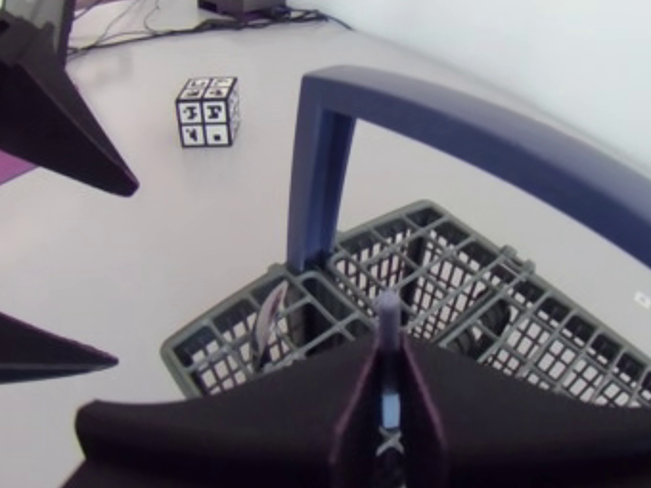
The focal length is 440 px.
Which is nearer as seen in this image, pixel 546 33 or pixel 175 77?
pixel 546 33

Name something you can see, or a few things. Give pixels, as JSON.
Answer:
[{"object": "slim bluish utensil", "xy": [385, 312]}]

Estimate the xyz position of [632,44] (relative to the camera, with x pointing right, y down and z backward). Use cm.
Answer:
(39.8, -26.8, -42.7)

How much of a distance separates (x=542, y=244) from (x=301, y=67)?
0.462 meters

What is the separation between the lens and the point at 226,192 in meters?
0.412

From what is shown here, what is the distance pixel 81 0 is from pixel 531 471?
2.246 meters

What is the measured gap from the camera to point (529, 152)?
2.93 inches

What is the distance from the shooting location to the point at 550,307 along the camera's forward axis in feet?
0.559

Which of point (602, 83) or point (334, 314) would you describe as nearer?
point (334, 314)

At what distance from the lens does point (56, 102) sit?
137 mm

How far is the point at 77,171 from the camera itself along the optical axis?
0.513ft

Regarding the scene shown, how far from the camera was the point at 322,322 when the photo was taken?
0.163 metres

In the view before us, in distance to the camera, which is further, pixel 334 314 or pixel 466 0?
pixel 466 0

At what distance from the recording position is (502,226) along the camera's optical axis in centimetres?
38.5

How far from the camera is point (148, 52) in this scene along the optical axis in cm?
72.0

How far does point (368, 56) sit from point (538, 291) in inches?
24.70

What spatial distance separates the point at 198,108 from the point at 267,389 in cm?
42.9

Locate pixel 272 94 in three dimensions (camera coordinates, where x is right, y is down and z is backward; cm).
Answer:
(-7.6, -20.2, -57.0)
